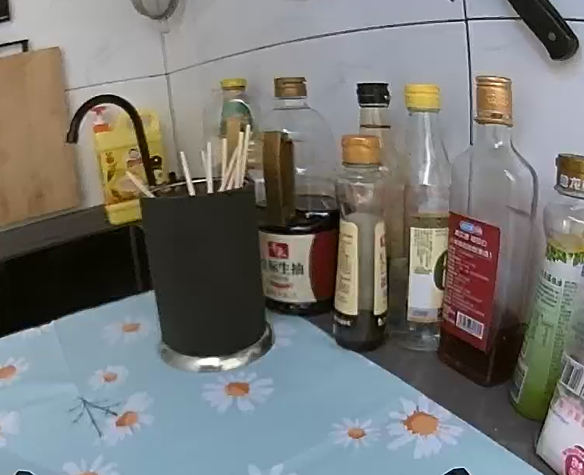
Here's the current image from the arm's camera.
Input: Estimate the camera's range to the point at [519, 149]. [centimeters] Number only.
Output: 37.8
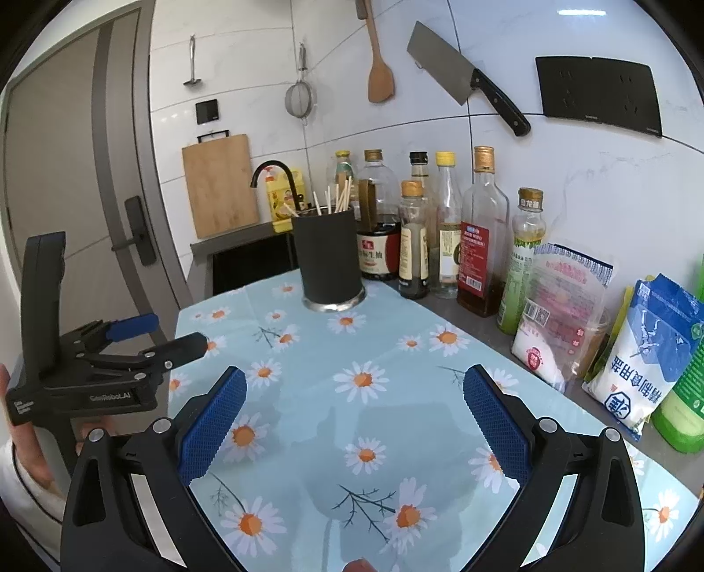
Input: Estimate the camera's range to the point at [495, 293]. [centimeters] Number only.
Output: 37.8
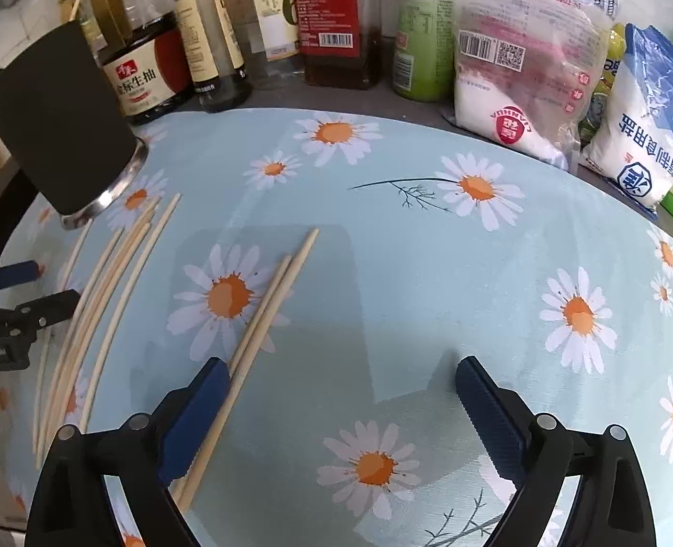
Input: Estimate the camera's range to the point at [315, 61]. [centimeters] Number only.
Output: 22.0
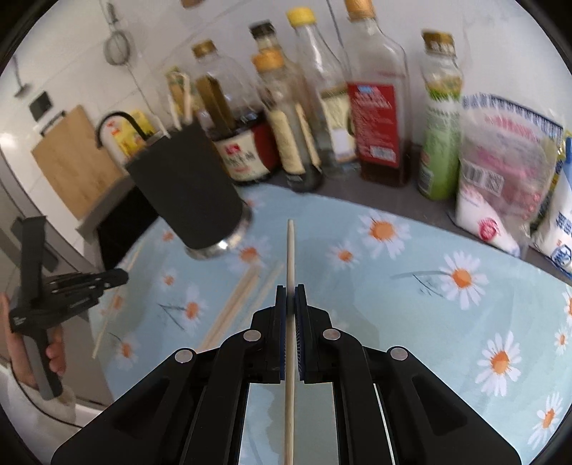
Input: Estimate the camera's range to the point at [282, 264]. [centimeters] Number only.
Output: 24.4
